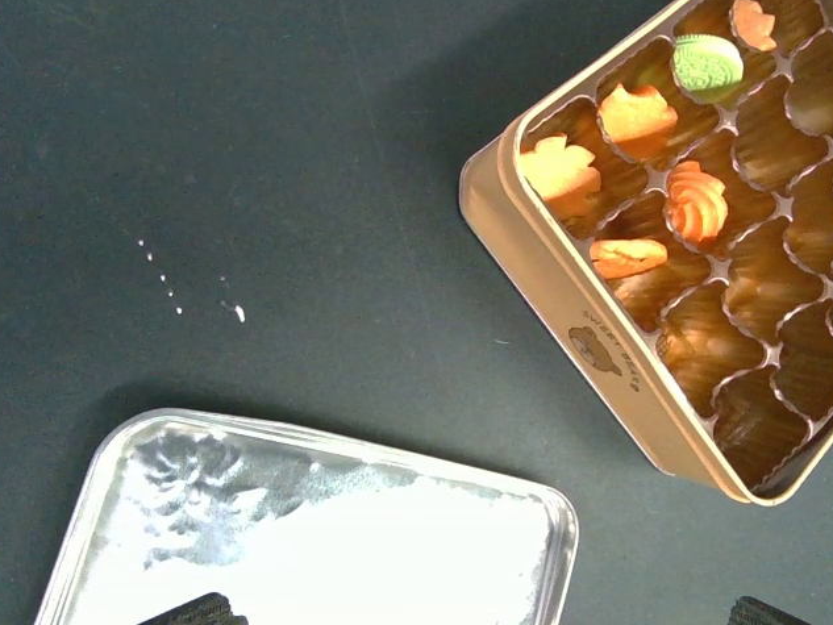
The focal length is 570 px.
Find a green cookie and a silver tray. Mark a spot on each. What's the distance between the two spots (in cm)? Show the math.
Green cookie: pixel (707, 62), depth: about 23.2 cm
Silver tray: pixel (338, 529), depth: about 21.6 cm
Difference across the image: about 23.5 cm
Depth difference = 23.2 - 21.6 = 1.6 cm
Distance = sqrt(difference across the image^2 + depth difference^2) = sqrt(23.5^2 + 1.6^2) = 23.6 cm
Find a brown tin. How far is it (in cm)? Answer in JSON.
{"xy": [733, 348], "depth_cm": 23.5}
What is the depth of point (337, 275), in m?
0.222
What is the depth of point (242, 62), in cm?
21.3
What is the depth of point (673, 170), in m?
0.222
